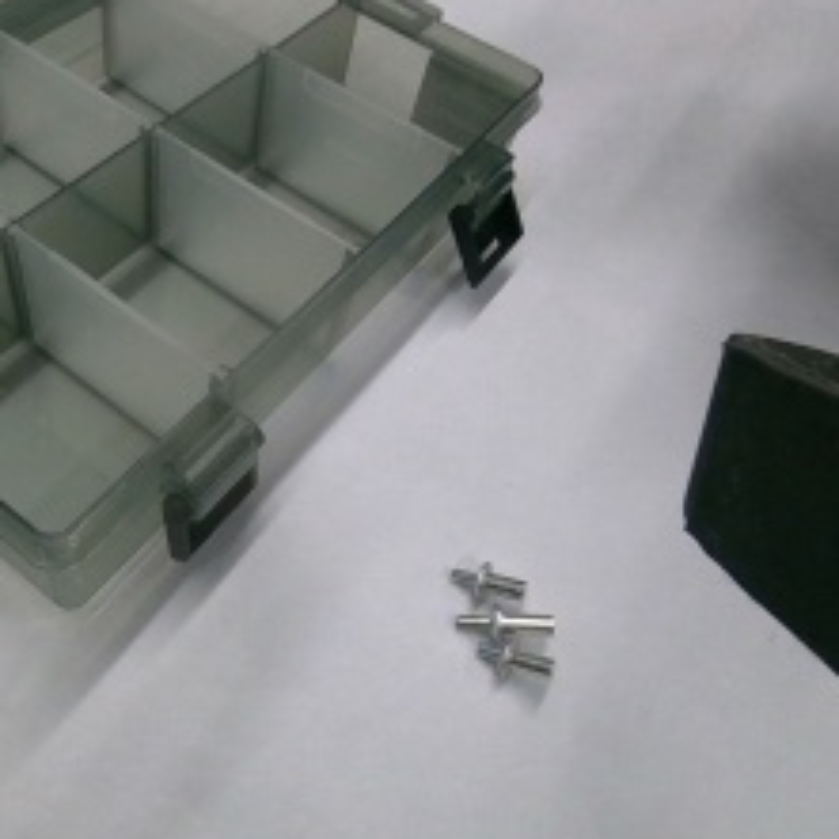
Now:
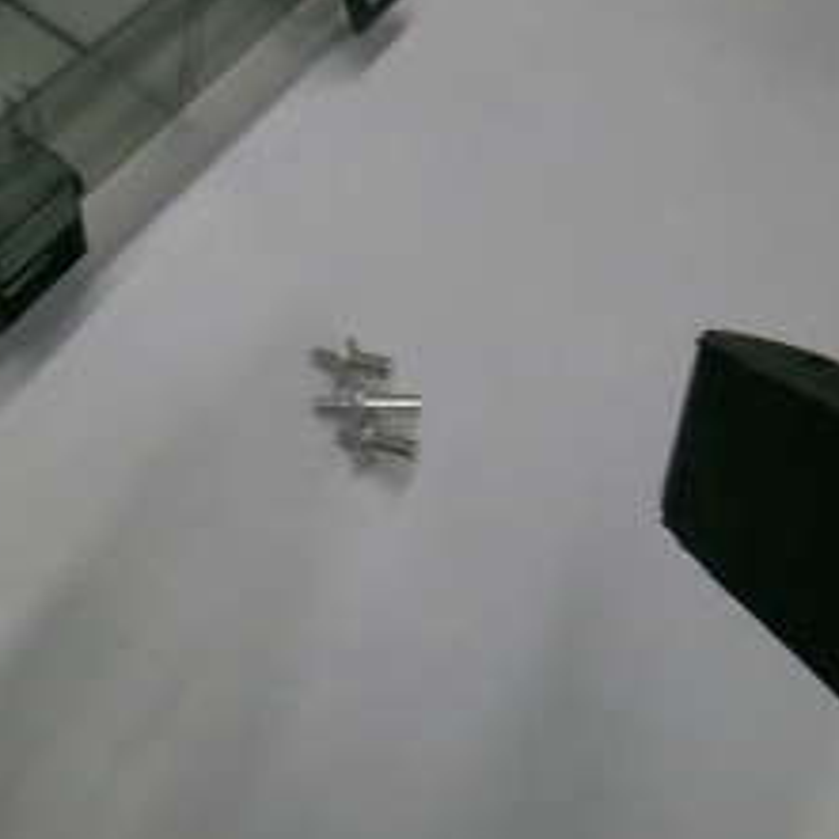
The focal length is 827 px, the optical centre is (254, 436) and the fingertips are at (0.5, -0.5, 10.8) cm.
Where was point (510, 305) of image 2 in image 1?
[626, 527]
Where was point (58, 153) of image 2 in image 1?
[247, 415]
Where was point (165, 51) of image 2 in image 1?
[330, 318]
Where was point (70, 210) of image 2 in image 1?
[251, 458]
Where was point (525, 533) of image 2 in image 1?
[658, 748]
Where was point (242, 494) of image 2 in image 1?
[395, 706]
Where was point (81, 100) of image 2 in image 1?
[266, 369]
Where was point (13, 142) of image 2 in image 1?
[210, 407]
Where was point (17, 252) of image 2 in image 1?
[211, 497]
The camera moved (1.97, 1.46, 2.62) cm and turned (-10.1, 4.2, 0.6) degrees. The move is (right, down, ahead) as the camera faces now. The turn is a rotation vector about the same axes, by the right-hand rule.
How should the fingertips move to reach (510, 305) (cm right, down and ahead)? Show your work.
In image 1: (626, 527)
Lens distortion: small
Without the rotation = (626, 527) rotated by (10.1, -4.2, -0.6) degrees = (554, 377)
Shift in y = 377 − 305 = 72 px
Pixels from centre = 377 − 436 = -59 px
Depth = (focal length × move down − pixels from centre × move ahead) / shift = (827 × 1.46 − (-59) × 2.62) / 72 = (1207.42 − (-154.58)) / 72 = 1362 / 72 = 18.9 cm
Right of the camera = (x − centre x) × depth / focal length = (510 − 254) × 18.9 / 827 = 5.9 cm
Down from the camera = (y − centre y) × depth / focal length = (305 − 436) × 18.9 / 827 = -3.0 cm
From the fingertips = (right, down, depth) − fingertips = (5.9, -3.0, 18.9) − (0.5, -0.5, 10.8) = (5.4, -2.5, 8.1) cm
Between the fingers? no
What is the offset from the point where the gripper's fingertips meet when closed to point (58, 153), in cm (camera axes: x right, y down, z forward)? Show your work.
In image 1: (247, 415)
Lens distortion: small
Without the rotation = (247, 415) rotated by (10.1, -4.2, -0.6) degrees = (184, 267)
Shift in x = 184 − 58 = 126 px
Pixels from centre = 184 − 254 = -70 px
Depth = (focal length × move right − pixels from centre × move ahead) / shift = (827 × 1.97 − (-70) × 2.62) / 126 = (1629.19 − (-183.4)) / 126 = 1812.59 / 126 = 14.4 cm
Right of the camera = (x − centre x) × depth / focal length = (58 − 254) × 14.4 / 827 = -3.4 cm
Down from the camera = (y − centre y) × depth / focal length = (153 − 436) × 14.4 / 827 = -4.9 cm
From the fingertips = (right, down, depth) − fingertips = (-3.4, -4.9, 14.4) − (0.5, -0.5, 10.8) = (-3.9, -4.4, 3.6) cm
Between the fingers? no
